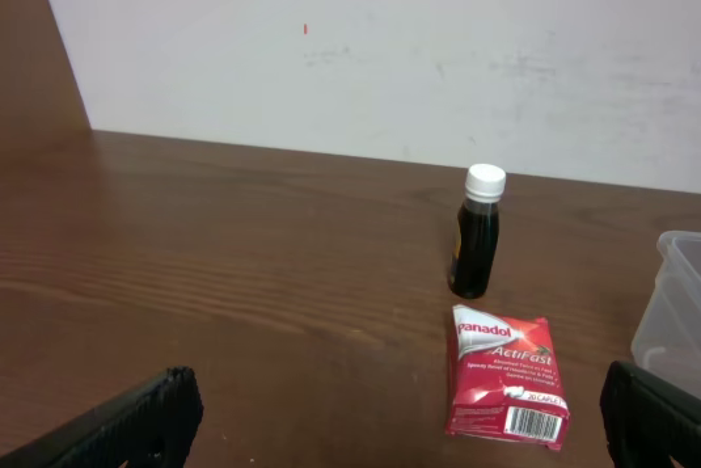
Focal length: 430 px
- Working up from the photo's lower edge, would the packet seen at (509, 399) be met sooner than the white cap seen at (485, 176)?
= yes
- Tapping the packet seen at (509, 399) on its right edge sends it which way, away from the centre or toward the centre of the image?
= toward the centre
